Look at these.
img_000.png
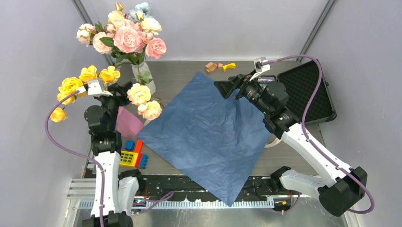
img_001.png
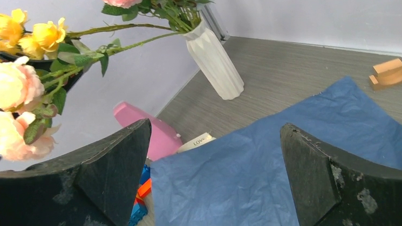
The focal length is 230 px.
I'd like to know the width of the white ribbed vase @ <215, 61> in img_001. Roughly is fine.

8cm

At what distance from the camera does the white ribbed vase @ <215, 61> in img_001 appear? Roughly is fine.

59cm

